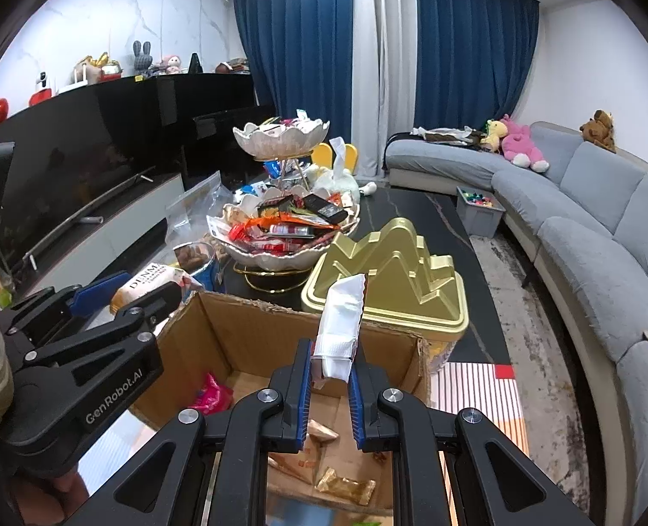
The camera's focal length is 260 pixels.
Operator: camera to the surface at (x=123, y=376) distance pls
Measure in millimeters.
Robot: ~67 millimeters
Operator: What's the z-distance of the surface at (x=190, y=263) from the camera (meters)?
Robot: ~0.359 meters
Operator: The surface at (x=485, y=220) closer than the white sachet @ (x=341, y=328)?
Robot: no
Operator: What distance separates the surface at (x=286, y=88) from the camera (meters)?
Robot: ~2.075 meters
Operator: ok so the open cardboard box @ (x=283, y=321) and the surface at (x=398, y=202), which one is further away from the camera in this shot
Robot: the surface at (x=398, y=202)
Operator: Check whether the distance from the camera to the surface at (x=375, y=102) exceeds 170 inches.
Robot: no
